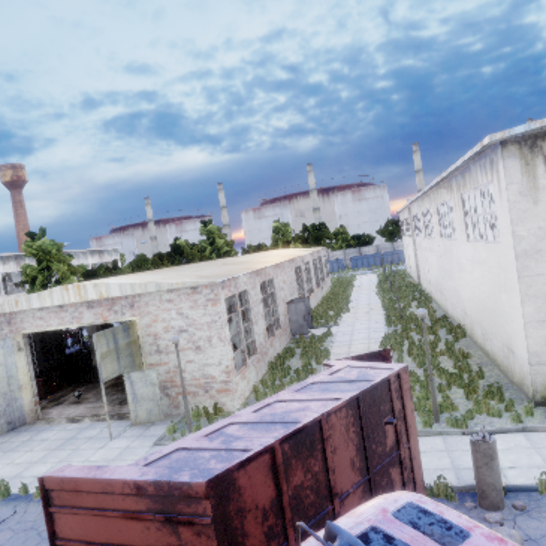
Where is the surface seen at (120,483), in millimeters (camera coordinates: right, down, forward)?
(-2090, 2869, 6274)

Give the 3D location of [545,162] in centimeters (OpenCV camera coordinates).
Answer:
(768, -313, 1455)

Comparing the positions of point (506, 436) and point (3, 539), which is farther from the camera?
point (506, 436)

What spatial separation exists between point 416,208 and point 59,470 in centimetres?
3812

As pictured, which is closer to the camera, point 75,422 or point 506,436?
point 506,436

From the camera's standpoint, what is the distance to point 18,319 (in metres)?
19.7

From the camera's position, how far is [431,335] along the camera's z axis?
2652 cm

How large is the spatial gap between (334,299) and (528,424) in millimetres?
29580

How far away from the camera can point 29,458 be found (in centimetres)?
1589

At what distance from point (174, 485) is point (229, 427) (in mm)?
1868

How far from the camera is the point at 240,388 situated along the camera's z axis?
19.1 metres

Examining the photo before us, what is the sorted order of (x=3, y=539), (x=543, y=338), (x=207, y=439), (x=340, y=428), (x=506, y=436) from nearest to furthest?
(x=207, y=439), (x=340, y=428), (x=3, y=539), (x=506, y=436), (x=543, y=338)

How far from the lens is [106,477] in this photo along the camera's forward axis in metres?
6.35

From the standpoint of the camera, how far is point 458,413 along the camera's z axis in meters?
15.3

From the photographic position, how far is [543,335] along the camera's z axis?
14.9m

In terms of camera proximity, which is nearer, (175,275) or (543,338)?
(543,338)

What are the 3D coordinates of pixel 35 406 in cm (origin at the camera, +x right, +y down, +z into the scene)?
(-1044, 585, 1990)

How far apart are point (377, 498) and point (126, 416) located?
53.1 feet

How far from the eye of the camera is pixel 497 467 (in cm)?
1004

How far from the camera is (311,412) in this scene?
7.94 m

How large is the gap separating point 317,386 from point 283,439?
96.8 inches

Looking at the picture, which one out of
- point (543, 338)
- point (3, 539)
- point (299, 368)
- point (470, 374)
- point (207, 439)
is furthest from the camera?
point (299, 368)

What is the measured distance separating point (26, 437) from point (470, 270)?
19.9 m
